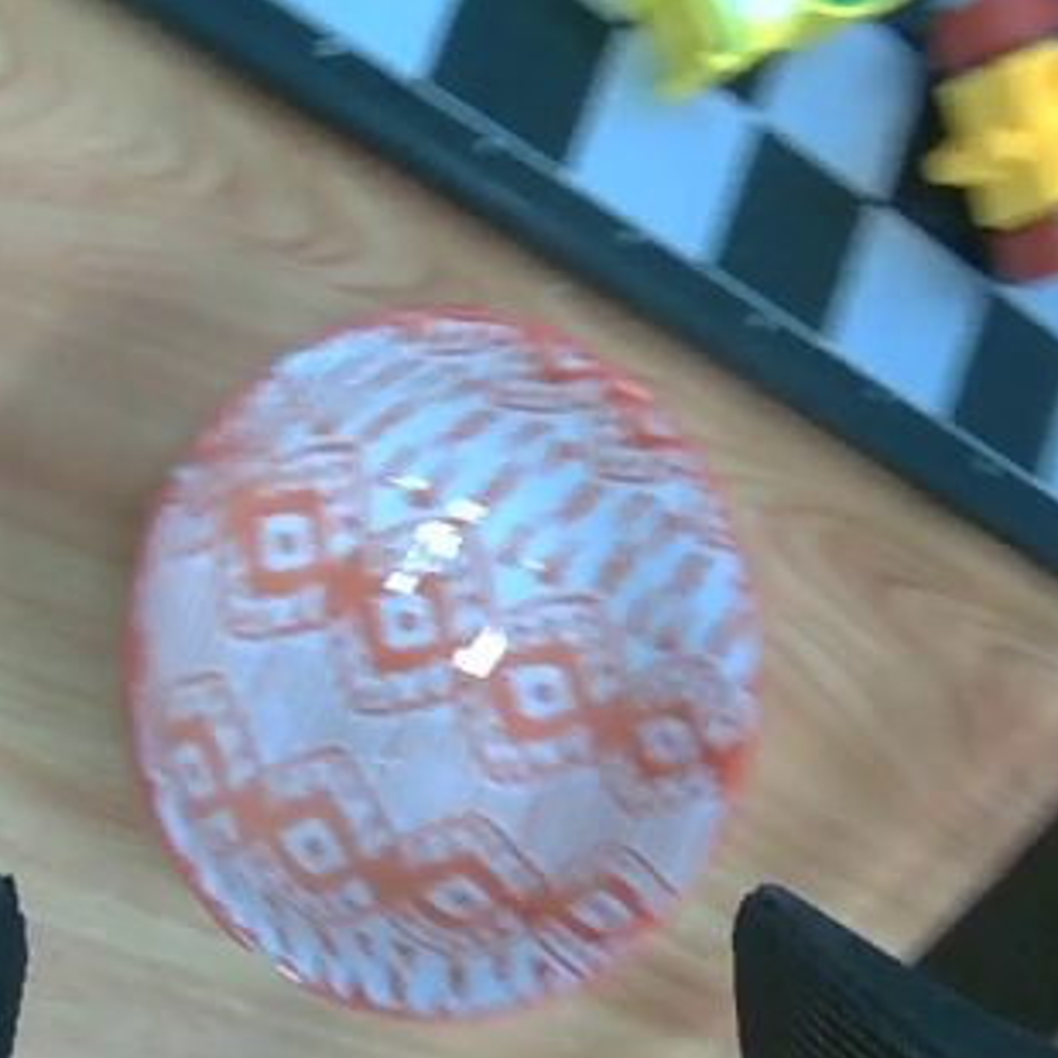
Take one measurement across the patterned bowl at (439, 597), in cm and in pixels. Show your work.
Physical span: about 11.7 cm
Opposite edges: (445, 313), (445, 1018)
Span in pixels = 1018 - 313 = 705 px
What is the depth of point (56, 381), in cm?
27.2
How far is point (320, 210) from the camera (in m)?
0.293
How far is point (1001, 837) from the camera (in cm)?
37.3
